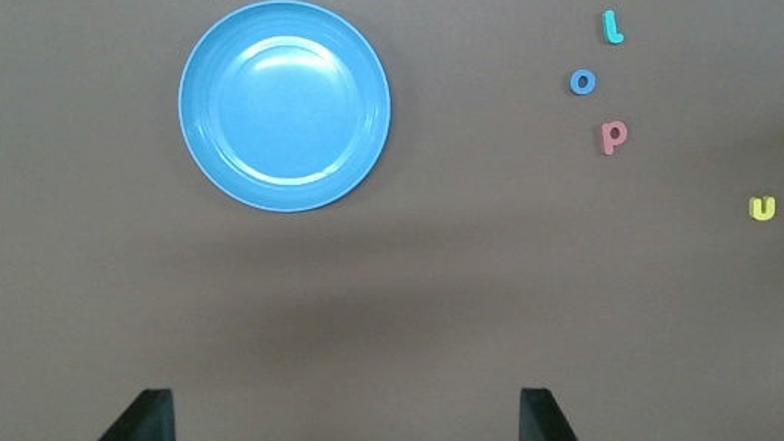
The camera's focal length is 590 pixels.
The blue plate located at (285, 103) has a width of 196 millimetres.
